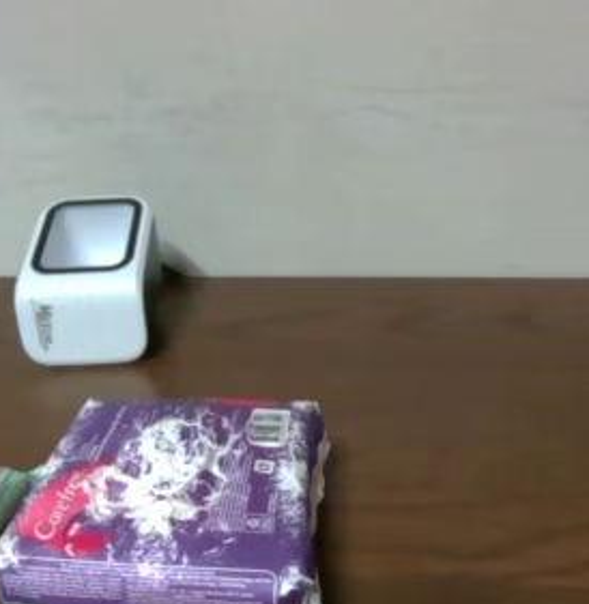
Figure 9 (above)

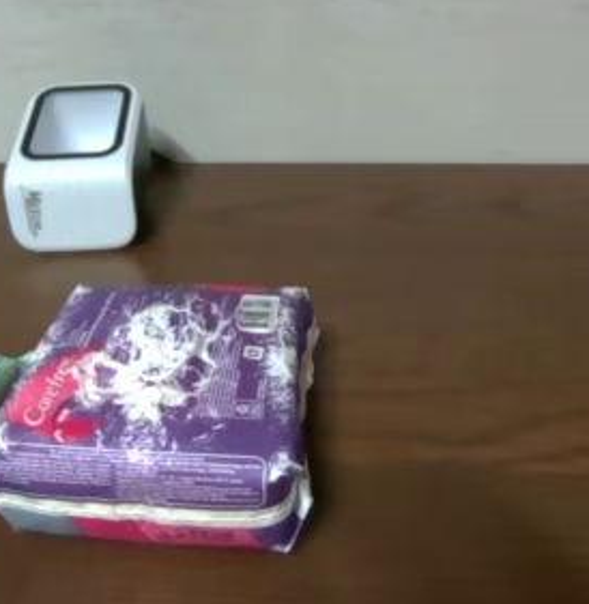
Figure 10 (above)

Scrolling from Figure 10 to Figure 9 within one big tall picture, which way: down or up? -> up
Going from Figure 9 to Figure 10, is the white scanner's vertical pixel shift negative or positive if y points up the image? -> positive
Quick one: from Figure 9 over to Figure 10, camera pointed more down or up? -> down
